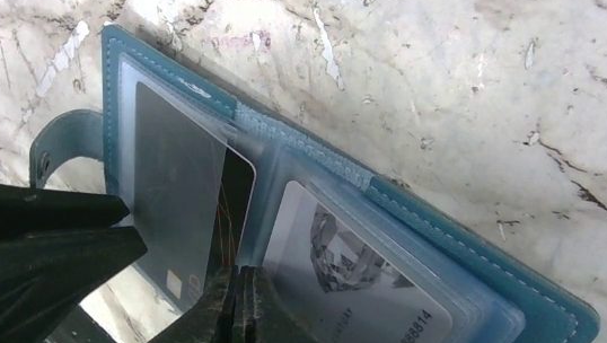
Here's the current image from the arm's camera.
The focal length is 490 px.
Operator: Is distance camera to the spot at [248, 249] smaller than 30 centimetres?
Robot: yes
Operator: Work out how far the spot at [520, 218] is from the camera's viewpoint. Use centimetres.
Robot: 10.7 centimetres
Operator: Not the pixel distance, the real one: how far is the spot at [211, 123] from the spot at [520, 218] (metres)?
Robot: 0.085 metres
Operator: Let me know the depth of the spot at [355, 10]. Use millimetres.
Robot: 115 millimetres
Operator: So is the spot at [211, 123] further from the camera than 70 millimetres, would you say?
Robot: yes
